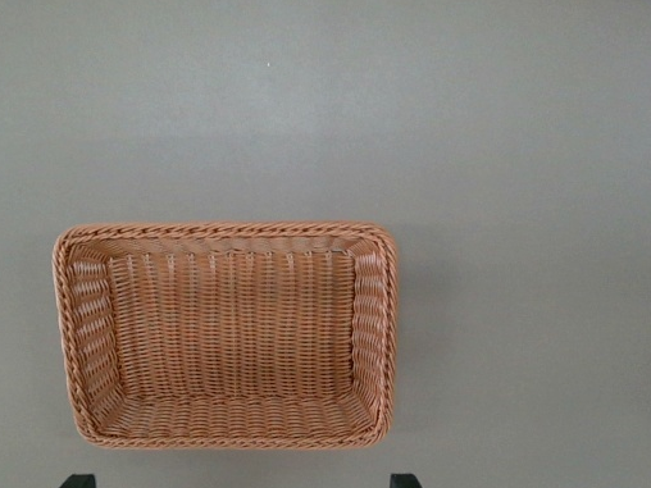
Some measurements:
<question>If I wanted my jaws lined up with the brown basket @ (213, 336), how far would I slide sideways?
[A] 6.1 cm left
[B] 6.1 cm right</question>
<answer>A</answer>
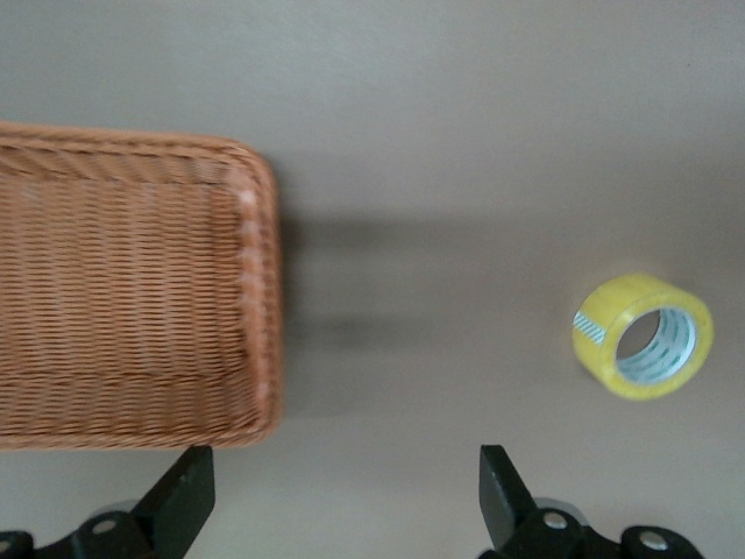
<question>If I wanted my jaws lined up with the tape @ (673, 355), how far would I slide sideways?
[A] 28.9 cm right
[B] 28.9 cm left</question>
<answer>A</answer>
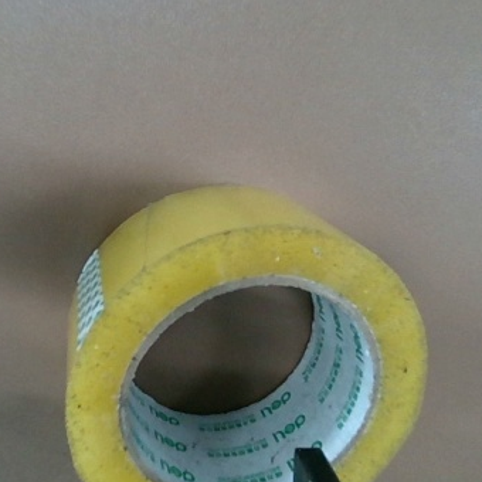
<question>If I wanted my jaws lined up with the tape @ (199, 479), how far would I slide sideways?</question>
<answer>2.0 cm right</answer>
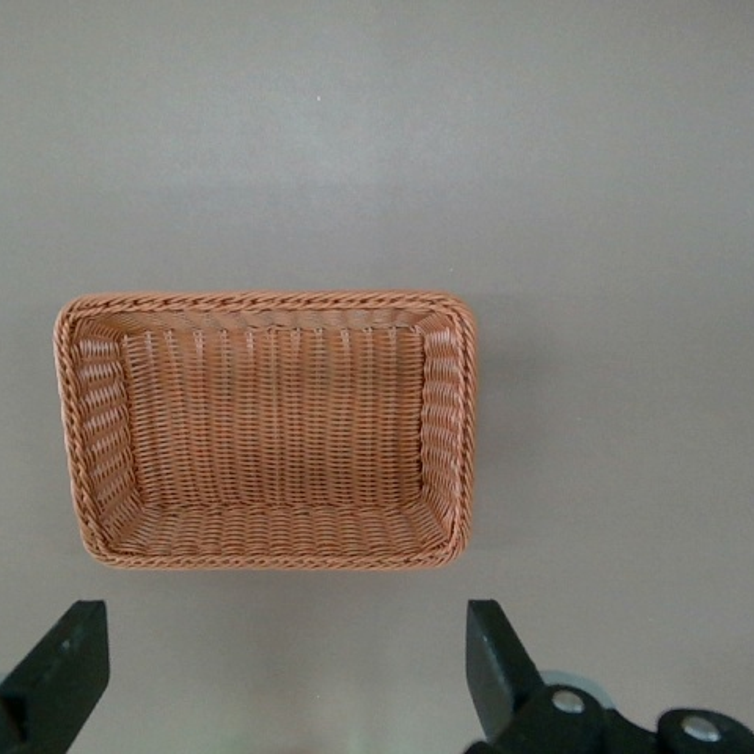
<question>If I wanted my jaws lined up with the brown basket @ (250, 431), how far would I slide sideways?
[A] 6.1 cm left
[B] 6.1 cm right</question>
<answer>A</answer>
